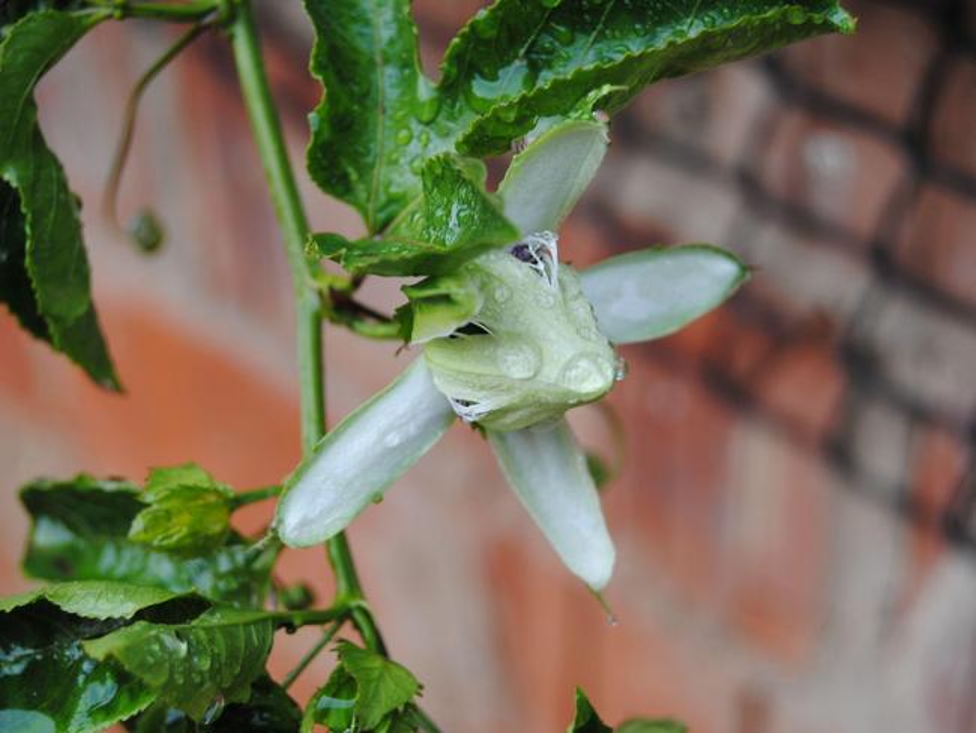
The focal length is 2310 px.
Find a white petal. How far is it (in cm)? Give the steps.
Position in the image: (362, 457)
Endpoints: (281, 538), (434, 386)
Span in the image = √((434 − 281)² + (538 − 386)²) = 216 px
Physical span ≈ 2.8 cm
Distance = focal length × physical span / span in the image = 2310 × 2.8 / 216 = 29.9 cm
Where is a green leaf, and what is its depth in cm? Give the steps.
Position in the image: (111, 555)
Endpoints: (21, 500), (265, 588)
Span in the image = √((265 − 21)² + (588 − 500)²) = 259 px
Physical span ≈ 4.0 cm
Distance = focal length × physical span / span in the image = 2310 × 4.0 / 259 = 35.7 cm
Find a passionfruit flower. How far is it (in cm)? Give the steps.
Position in the image: (514, 359)
Endpoints: (311, 544), (680, 247)
Span in the image = √((680 − 311)² + (544 − 247)²) = 474 px
Physical span ≈ 6.2 cm
Distance = focal length × physical span / span in the image = 2310 × 6.2 / 474 = 30.2 cm
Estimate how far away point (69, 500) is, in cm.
35.6
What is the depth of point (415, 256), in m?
0.277
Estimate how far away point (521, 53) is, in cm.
31.0
